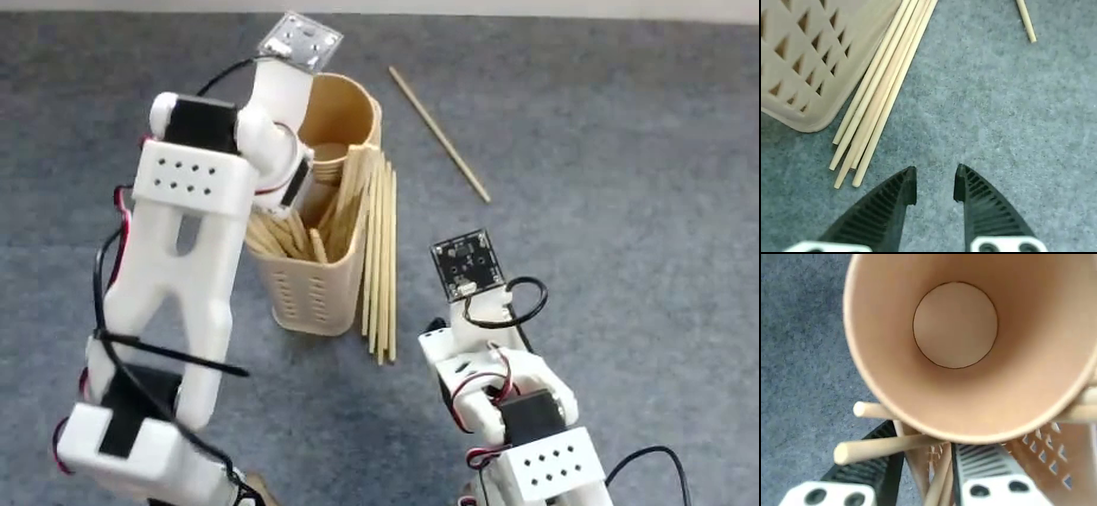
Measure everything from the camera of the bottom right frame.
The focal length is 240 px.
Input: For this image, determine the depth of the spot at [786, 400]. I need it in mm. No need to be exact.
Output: approximately 220 millimeters
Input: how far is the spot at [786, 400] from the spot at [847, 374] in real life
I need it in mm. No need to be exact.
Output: approximately 66 millimeters
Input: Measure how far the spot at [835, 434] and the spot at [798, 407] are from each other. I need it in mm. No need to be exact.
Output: approximately 42 millimeters
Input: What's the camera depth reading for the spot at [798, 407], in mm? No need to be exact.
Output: approximately 221 millimeters
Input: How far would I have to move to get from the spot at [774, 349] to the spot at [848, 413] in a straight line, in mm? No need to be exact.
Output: approximately 83 millimeters
